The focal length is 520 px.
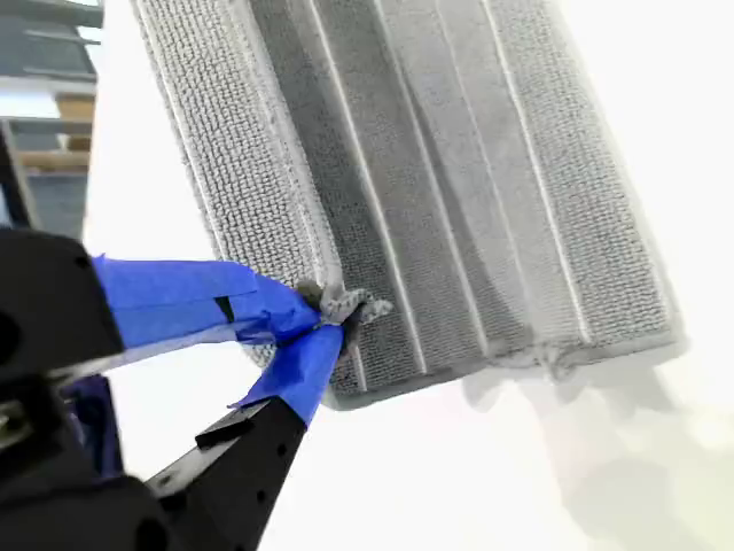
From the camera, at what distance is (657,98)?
15.1 centimetres

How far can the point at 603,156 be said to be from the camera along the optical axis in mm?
161

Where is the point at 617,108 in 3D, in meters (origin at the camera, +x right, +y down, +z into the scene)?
(0.076, -0.051, 0.160)

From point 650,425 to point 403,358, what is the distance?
0.078 m

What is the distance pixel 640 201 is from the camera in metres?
0.157

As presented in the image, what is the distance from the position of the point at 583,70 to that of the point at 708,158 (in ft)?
0.154

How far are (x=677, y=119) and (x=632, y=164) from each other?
0.054 ft

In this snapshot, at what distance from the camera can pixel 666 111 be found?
5.91 inches

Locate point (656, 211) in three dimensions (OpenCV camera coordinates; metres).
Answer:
(0.084, -0.019, 0.154)

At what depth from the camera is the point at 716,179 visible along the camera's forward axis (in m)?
0.143

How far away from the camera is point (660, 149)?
15.2 centimetres

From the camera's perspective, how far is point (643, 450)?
0.527 ft

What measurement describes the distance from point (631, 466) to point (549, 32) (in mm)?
140

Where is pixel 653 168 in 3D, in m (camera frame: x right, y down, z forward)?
(0.083, -0.031, 0.154)

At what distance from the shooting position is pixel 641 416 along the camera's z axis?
16.1 centimetres

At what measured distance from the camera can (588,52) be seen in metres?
0.165

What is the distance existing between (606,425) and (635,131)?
9.2 cm

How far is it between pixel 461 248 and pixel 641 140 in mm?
65
